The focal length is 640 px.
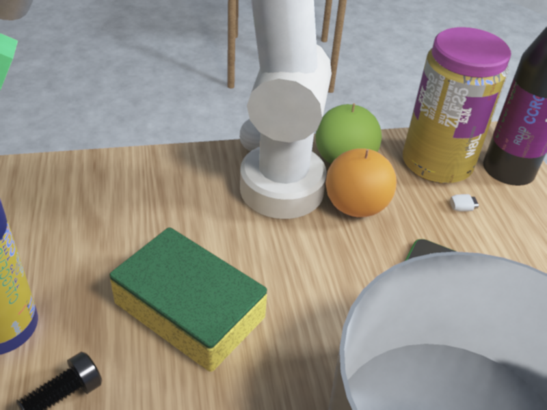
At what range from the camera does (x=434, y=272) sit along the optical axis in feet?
1.592

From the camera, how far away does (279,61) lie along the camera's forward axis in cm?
54.7

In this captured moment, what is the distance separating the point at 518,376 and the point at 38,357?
0.395 meters

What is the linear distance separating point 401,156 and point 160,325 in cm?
35.5

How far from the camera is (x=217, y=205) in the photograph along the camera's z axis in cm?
66.4

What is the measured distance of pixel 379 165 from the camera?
0.626m

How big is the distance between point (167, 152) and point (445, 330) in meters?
0.361

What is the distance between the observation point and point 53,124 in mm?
2216

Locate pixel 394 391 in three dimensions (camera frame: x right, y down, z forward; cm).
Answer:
(9.7, 14.9, 51.5)

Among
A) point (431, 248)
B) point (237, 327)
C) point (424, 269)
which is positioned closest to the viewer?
point (424, 269)

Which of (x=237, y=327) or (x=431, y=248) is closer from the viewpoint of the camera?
(x=237, y=327)

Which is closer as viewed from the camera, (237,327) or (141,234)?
(237,327)

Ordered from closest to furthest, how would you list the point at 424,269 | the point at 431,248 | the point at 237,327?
1. the point at 424,269
2. the point at 237,327
3. the point at 431,248

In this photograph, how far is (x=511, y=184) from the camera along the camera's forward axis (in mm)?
713

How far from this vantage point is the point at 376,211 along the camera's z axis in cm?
63.7

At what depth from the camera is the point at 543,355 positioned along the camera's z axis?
0.501 metres

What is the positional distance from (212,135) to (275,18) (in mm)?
1713

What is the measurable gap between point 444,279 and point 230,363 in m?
0.186

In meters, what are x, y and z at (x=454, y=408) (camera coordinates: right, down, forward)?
(0.143, 0.161, 0.506)

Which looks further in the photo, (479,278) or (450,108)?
(450,108)

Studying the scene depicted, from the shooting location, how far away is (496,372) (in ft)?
1.747

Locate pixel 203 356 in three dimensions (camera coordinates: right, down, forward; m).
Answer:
(-0.056, 0.121, 0.511)

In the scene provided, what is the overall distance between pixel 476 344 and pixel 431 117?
238 millimetres
